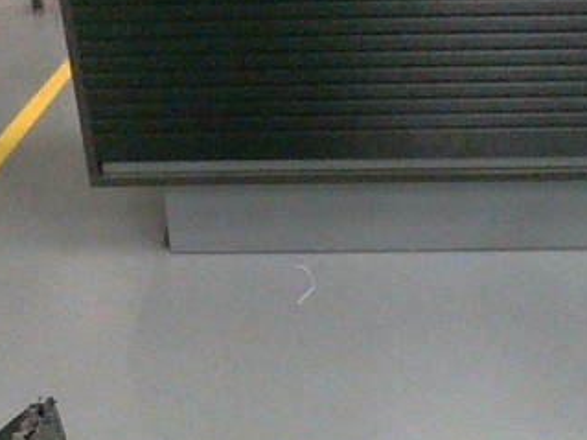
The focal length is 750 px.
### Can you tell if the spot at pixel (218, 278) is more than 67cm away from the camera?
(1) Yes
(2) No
1

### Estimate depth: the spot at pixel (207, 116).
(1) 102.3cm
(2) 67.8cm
1

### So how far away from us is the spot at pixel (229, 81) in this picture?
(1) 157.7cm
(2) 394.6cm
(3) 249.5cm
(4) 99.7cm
4

